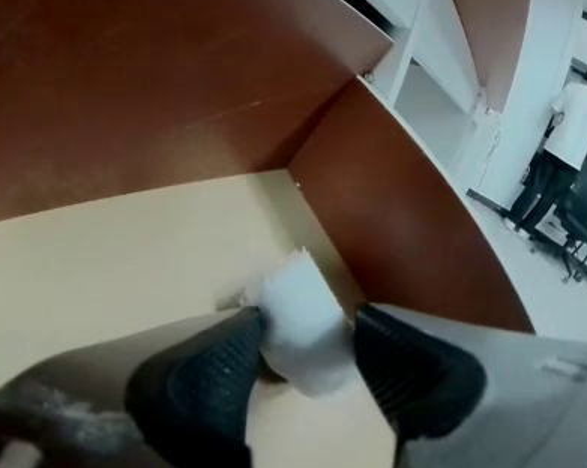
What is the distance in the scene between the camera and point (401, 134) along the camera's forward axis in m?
0.118

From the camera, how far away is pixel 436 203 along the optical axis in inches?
4.53

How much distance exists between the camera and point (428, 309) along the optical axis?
5.22 inches

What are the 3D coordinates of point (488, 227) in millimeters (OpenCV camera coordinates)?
(1602, 10, 1533)

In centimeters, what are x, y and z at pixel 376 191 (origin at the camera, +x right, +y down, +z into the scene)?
(5.4, -2.7, 14.1)

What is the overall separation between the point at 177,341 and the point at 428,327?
0.085 metres

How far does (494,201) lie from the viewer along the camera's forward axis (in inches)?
73.01

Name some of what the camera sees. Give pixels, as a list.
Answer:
- person (572,153)

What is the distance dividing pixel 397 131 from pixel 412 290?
102 millimetres

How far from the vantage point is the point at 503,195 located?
176.9 cm

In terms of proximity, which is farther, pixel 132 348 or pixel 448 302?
pixel 448 302

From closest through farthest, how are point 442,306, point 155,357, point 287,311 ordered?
point 155,357
point 287,311
point 442,306

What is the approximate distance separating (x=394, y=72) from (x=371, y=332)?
0.153m

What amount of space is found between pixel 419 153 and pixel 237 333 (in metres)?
0.129

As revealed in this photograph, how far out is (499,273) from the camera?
0.098m

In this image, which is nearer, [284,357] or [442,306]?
[284,357]

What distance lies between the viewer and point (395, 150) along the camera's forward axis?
0.123 meters

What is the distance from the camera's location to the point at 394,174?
129 mm
